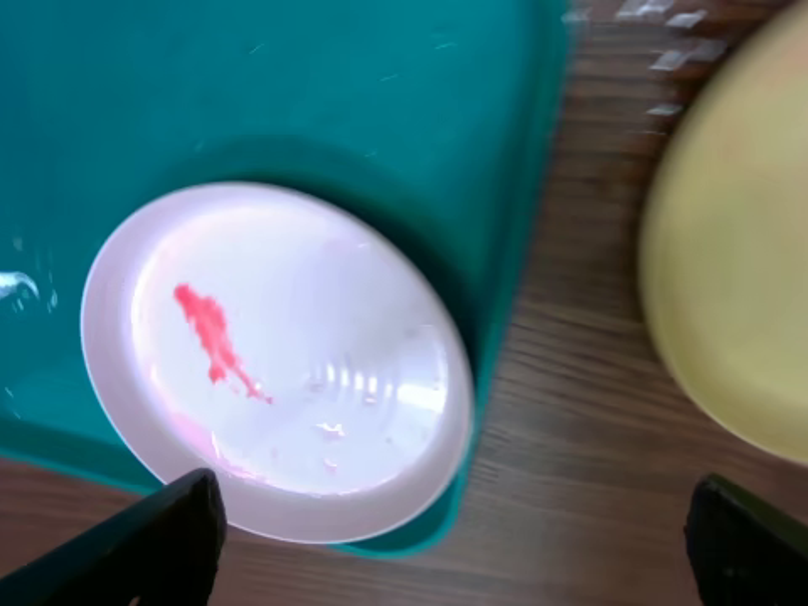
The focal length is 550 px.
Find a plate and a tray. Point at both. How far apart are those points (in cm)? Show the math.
Plate: at (276, 354), depth ≈ 26.1 cm
Tray: at (374, 103), depth ≈ 21.5 cm
Difference in the image plane ≈ 11.6 cm
Depth difference = 26.1 - 21.5 = 4.6 cm
Straight-line distance = √(difference in the image plane² + depth difference²) = √(11.6² + 4.6²) = 12.5 cm
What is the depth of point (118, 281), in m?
0.246
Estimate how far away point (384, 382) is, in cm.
25.6
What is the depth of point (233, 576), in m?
0.339
